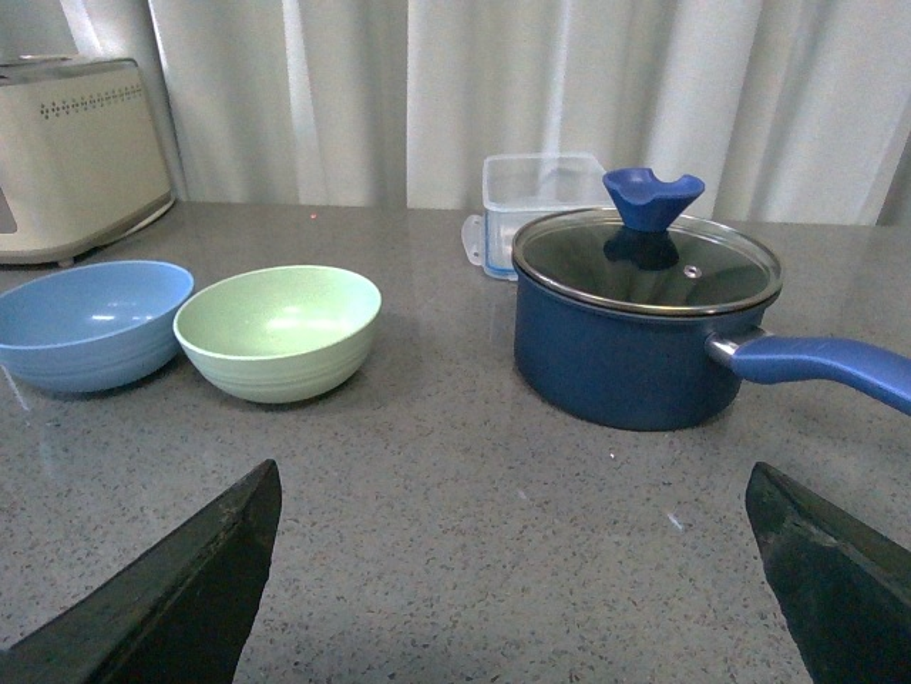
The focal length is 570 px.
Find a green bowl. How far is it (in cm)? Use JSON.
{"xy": [276, 335], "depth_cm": 42.9}
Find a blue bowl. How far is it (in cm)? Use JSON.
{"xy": [106, 338], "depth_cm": 34.5}
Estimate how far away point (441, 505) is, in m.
0.300
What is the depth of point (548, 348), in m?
0.355
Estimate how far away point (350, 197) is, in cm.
75.1
